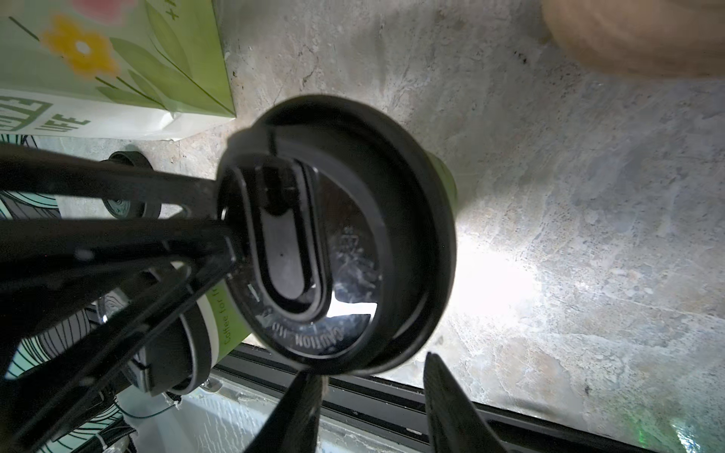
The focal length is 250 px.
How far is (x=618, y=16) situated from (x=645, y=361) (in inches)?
6.65

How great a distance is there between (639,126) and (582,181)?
0.102 ft

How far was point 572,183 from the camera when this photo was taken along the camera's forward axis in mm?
139

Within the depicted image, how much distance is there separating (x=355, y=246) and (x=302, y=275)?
0.75 inches

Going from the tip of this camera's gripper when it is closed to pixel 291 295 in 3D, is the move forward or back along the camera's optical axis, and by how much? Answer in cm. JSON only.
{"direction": "back", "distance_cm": 1.9}

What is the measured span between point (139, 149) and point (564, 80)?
1.468ft

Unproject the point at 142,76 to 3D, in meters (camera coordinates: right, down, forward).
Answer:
(-0.159, -0.095, 0.175)

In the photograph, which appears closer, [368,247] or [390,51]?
[368,247]

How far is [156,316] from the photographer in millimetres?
75

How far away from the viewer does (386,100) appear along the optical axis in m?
0.175

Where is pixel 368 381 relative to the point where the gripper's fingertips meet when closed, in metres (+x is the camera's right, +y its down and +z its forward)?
(-0.003, 0.086, 0.141)

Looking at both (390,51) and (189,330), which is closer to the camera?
(189,330)

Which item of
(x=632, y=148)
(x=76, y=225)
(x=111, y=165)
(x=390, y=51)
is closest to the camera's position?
(x=76, y=225)

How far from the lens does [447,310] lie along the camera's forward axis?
187 millimetres

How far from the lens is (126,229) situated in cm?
6.1

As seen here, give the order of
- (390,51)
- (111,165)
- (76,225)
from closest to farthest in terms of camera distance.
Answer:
(76,225), (111,165), (390,51)

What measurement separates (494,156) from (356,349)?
13.3cm

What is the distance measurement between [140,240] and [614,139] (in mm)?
195

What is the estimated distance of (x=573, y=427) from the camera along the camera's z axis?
0.544 feet

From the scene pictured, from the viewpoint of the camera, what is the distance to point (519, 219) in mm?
154

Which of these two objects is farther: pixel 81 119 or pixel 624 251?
pixel 81 119

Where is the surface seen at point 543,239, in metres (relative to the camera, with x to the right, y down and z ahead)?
(0.100, 0.009, 0.151)

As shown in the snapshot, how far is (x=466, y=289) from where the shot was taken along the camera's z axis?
178 mm

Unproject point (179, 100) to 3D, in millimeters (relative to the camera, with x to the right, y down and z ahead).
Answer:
(-149, -89, 196)

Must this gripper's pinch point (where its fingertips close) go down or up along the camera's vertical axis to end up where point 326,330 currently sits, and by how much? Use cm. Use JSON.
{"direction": "up", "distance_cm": 2.1}

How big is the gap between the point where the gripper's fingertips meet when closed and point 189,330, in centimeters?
10.8

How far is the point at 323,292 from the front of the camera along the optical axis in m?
0.070
